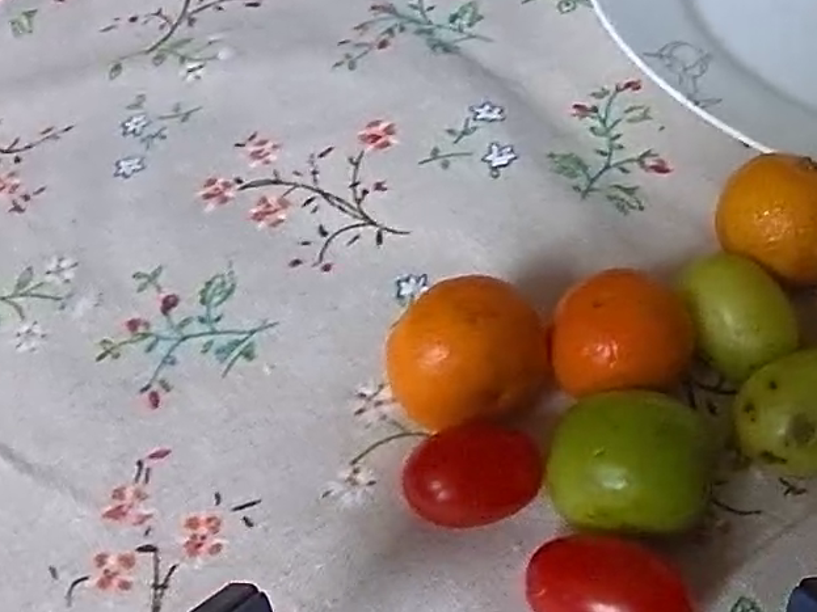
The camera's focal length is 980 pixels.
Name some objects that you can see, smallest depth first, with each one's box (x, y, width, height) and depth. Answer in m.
1. green fruit: [546, 391, 171, 144], 0.175 m
2. red cherry tomato: [401, 421, 143, 108], 0.184 m
3. green fruit: [677, 253, 124, 130], 0.203 m

